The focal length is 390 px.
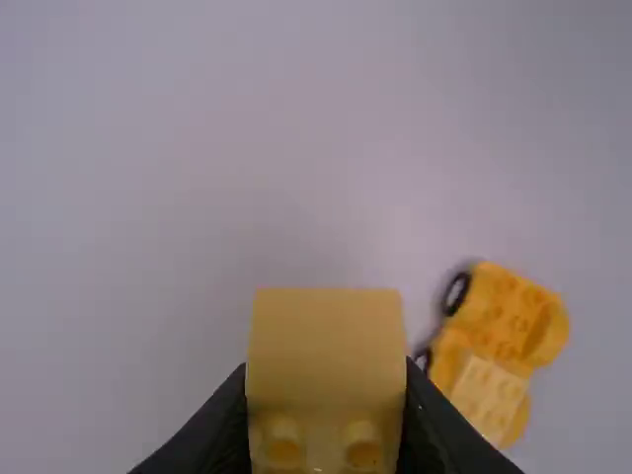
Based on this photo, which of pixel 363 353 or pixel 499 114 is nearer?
pixel 363 353

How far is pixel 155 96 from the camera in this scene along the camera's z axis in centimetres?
23.9

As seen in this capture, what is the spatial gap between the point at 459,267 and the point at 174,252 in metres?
0.173

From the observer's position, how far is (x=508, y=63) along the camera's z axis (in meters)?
0.230

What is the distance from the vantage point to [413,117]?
23.2cm

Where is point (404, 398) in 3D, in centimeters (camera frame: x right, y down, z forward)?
(1.6, 3.1, 7.7)

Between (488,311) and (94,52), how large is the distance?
284 mm

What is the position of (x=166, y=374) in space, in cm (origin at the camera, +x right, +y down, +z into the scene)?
(-9.7, 8.2, 23.5)

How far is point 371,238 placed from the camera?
231 millimetres

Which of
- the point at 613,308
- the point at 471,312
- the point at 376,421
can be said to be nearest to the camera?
the point at 376,421

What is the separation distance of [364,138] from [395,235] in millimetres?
61

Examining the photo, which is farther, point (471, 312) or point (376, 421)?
point (471, 312)

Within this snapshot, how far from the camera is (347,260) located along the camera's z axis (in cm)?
23.2

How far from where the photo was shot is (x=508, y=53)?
0.231 m

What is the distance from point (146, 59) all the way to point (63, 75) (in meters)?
0.055

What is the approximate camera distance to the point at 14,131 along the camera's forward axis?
0.243 metres

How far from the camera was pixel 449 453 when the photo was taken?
0.180 feet
